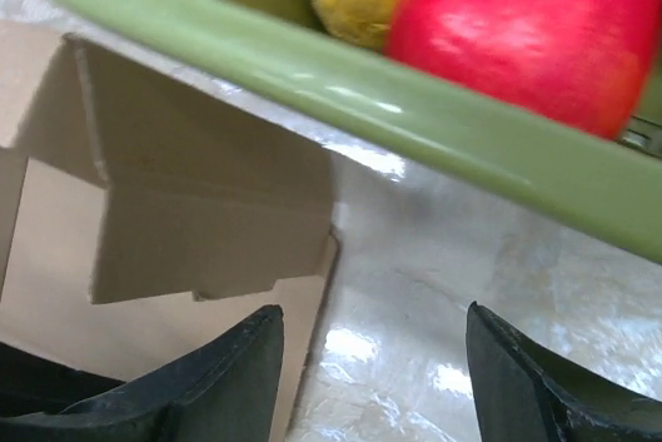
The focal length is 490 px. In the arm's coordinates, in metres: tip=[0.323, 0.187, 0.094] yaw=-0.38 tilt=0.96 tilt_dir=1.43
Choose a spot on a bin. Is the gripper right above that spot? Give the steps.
Bin: pixel (225, 10)
Where the gripper would land: (430, 302)
Offset right in the picture ~ 0.013 m (measured in the arm's xy plane; from this camera angle, the point appears left of the landing spot)
Offset up in the picture ~ 0.043 m
Picture right, in the arm's axes = (cos(yaw), sin(yaw)) = (cos(-0.38), sin(-0.38)) = (0.929, -0.371)
Picture up, in the arm's axes = (-sin(yaw), cos(yaw)) = (0.371, 0.929)
Move = offset right * picture right + offset up * picture up = 0.013 * (0.929, -0.371) + 0.043 * (0.371, 0.929) = (0.028, 0.035) m
Goal = tip + move = (0.323, 0.187) + (0.028, 0.035) = (0.351, 0.222) m
Distance to move = sqrt(0.028**2 + 0.035**2) = 0.045 m
Lined up (within 0.02 m)? 0.045 >= 0.02, so no
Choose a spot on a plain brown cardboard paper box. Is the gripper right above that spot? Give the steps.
Plain brown cardboard paper box: pixel (143, 213)
Where the gripper would land: (430, 302)
Offset right in the picture ~ -0.052 m
Offset up in the picture ~ 0.028 m
Picture right, in the arm's axes = (cos(yaw), sin(yaw)) = (cos(-0.38), sin(-0.38)) = (0.929, -0.371)
Picture up, in the arm's axes = (-sin(yaw), cos(yaw)) = (0.371, 0.929)
Move = offset right * picture right + offset up * picture up = -0.052 * (0.929, -0.371) + 0.028 * (0.371, 0.929) = (-0.038, 0.045) m
Goal = tip + move = (0.323, 0.187) + (-0.038, 0.045) = (0.285, 0.232) m
Distance to move = sqrt((-0.038)**2 + 0.045**2) = 0.059 m
Lined up (within 0.02 m)? 0.059 >= 0.02, so no
